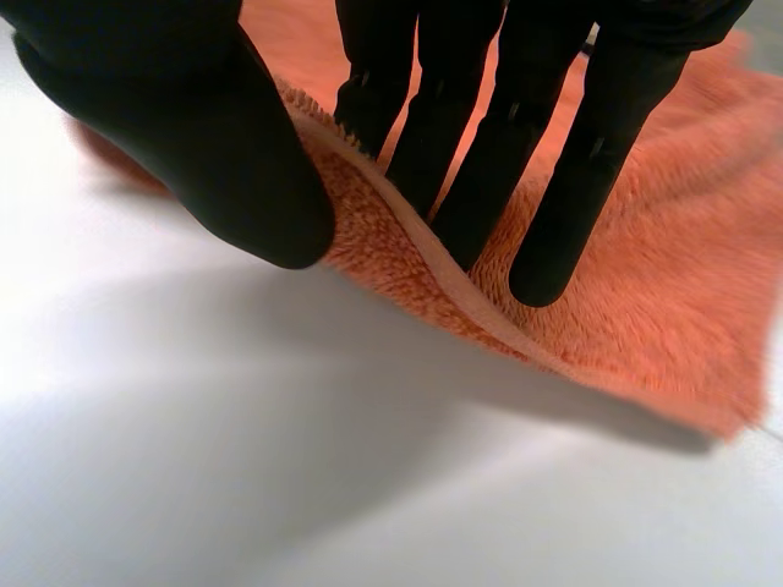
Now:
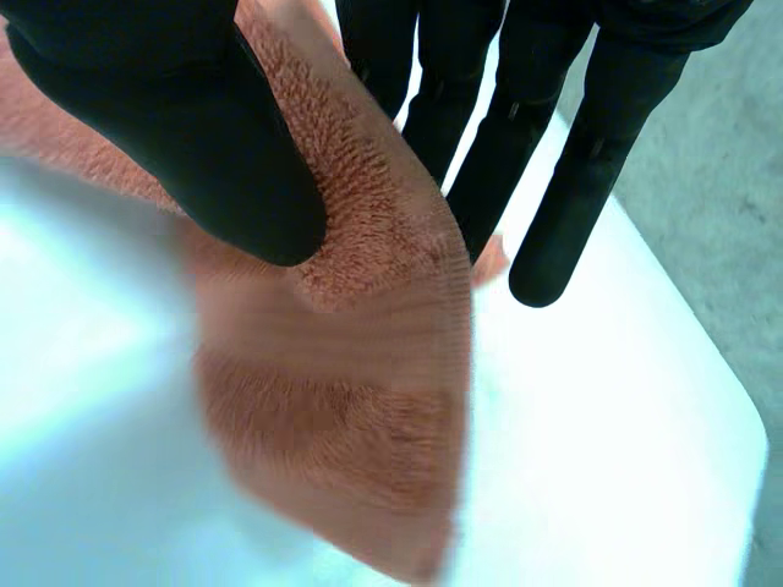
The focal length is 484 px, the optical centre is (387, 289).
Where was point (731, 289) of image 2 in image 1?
out of view
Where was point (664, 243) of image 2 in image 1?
out of view
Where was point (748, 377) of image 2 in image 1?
out of view
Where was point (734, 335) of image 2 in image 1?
out of view
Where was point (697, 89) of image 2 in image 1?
out of view
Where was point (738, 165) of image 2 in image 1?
out of view
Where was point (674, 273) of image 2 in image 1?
out of view
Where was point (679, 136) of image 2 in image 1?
out of view
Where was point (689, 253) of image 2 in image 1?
out of view
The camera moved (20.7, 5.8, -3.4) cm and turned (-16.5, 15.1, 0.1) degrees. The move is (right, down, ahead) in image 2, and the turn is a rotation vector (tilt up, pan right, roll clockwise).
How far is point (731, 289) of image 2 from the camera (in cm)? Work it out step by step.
Same point in image 1: out of view, so can't triangulate
Depth ≈ 52.9 cm
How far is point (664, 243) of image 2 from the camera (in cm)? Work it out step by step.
Same point in image 1: out of view, so can't triangulate
Depth ≈ 56.5 cm
